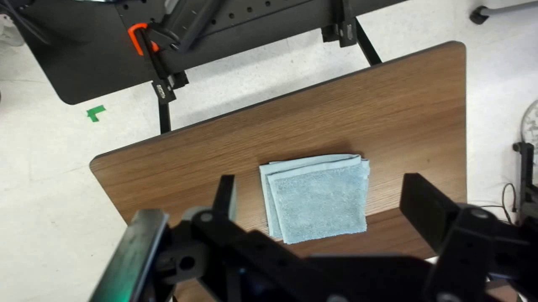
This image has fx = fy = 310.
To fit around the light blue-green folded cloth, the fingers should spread 7.4 inches.
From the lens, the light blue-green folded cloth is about 22.2 inches away.
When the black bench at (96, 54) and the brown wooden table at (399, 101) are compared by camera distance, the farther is the brown wooden table.
